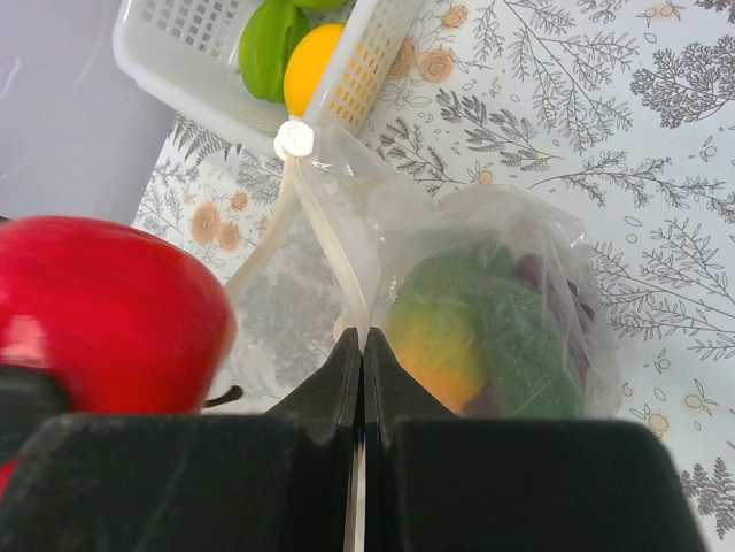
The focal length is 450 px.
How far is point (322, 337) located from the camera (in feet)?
1.360

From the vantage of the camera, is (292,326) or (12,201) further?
(12,201)

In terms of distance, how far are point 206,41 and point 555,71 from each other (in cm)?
34.6

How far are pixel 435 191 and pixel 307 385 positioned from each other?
0.956 feet

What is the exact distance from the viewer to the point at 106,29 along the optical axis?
0.463 meters

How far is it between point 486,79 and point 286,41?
0.580ft

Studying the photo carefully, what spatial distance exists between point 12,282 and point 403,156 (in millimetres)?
315

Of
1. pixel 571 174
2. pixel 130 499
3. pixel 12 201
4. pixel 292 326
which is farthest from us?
pixel 12 201

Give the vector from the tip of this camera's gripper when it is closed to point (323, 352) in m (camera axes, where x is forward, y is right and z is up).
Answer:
(0.264, -0.039, -0.046)

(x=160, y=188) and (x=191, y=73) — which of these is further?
(x=160, y=188)

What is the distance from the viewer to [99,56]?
1.551ft

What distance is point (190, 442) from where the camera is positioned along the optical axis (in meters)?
0.033

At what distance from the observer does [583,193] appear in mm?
310

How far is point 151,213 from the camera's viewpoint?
1.787 ft

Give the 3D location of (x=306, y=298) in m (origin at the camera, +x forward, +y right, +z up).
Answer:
(0.425, -0.058, -0.016)

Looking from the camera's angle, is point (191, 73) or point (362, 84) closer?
point (362, 84)

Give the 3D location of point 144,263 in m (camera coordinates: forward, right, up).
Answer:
(0.124, -0.062, 0.005)

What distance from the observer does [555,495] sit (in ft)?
0.101

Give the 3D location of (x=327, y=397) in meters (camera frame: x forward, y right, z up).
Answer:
(0.089, -0.008, -0.023)

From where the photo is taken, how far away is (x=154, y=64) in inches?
16.26

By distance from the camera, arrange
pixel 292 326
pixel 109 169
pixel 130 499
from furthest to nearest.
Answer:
pixel 109 169, pixel 292 326, pixel 130 499

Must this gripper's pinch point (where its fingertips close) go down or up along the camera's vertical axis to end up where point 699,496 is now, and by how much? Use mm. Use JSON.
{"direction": "down", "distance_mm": 112}

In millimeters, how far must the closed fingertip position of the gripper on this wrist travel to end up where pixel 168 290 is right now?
62

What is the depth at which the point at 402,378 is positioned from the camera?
3.96 inches

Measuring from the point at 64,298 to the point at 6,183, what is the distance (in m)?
0.498

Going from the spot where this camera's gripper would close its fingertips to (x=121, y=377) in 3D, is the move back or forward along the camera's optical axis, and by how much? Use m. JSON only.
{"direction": "back", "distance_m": 0.043}

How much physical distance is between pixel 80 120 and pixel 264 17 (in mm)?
254
